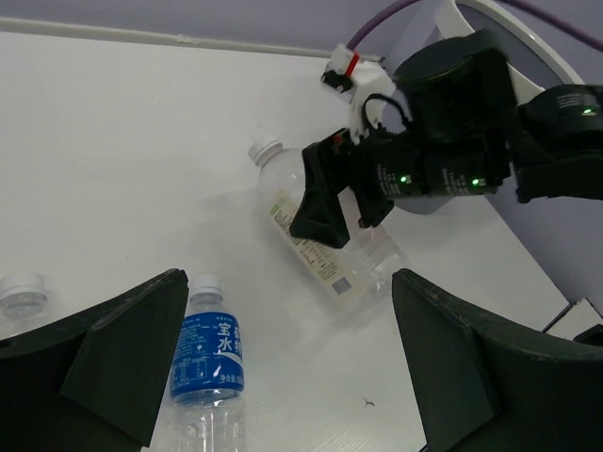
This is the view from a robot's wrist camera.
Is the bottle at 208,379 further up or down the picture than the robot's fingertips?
down
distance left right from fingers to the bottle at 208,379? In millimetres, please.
75 mm to the left
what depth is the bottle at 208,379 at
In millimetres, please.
approx. 311 mm
